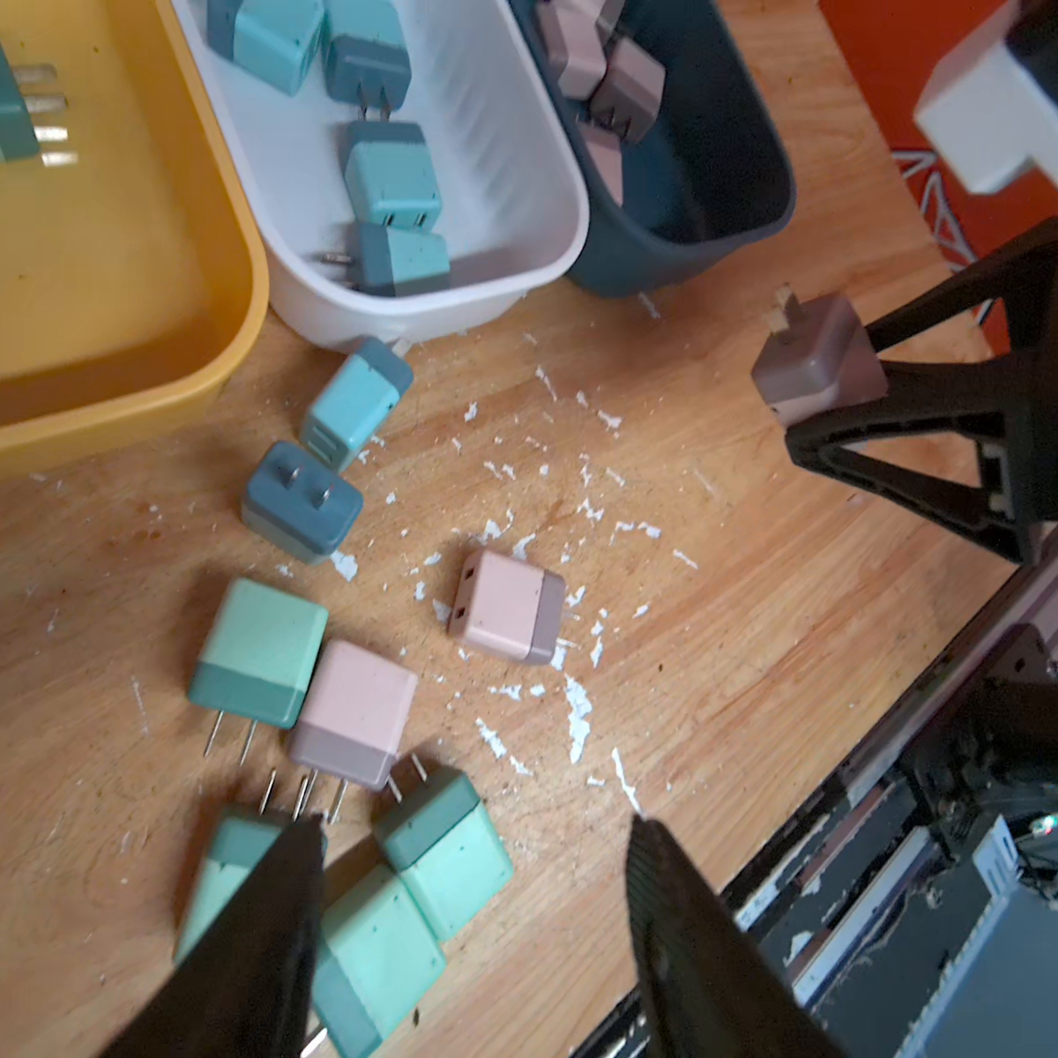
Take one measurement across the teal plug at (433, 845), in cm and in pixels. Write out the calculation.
Physical span ~ 4.1 cm
Edges: (395, 870), (487, 812)
Apparent span = sqrt((487 - 395)**2 + (870 - 812)**2) = 109 px
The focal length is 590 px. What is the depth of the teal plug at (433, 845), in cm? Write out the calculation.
Depth = focal length * physical span / apparent span = 590 * 4.1 / 109 = 22.2 cm
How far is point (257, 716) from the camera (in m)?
0.22
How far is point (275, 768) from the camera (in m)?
0.23
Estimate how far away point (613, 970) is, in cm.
27.7
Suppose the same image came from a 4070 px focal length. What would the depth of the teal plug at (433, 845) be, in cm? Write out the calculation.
Depth = focal length * physical span / apparent span = 4070 * 4.1 / 109 = 153.1 cm
